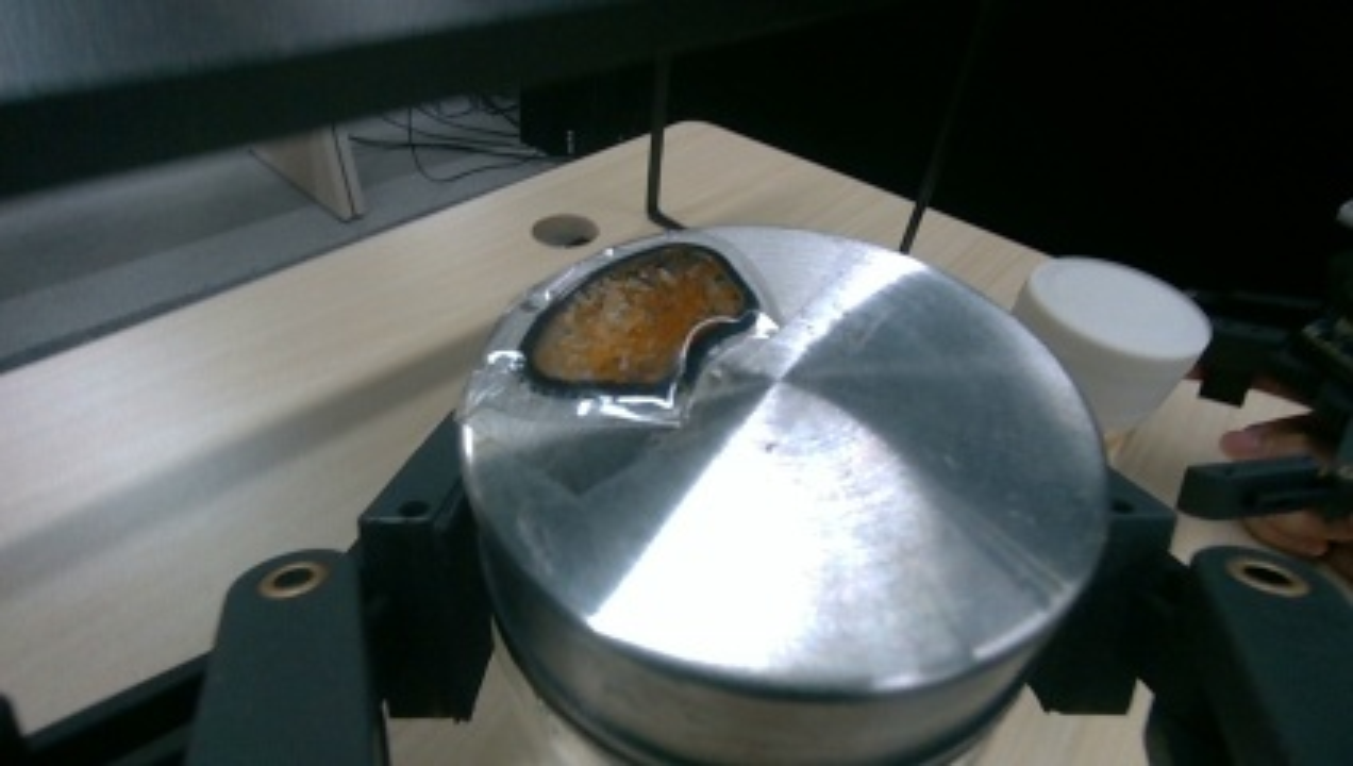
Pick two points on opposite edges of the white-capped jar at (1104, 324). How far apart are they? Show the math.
Actual size ≈ 6.6 cm
Edge pixels: (1043, 263), (1171, 391)
Apparent size = √((1171 − 1043)² + (391 − 263)²) = 181 px
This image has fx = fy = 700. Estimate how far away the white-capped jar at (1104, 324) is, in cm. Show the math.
Depth = focal length × actual size ÷ apparent size = 700 × 6.6 ÷ 181 = 25.5 cm
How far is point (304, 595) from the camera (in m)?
0.066
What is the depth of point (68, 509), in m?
0.330
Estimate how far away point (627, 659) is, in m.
0.056
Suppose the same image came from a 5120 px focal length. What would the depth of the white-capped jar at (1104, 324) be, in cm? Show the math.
Depth = focal length × actual size ÷ apparent size = 5120 × 6.6 ÷ 181 = 186.7 cm
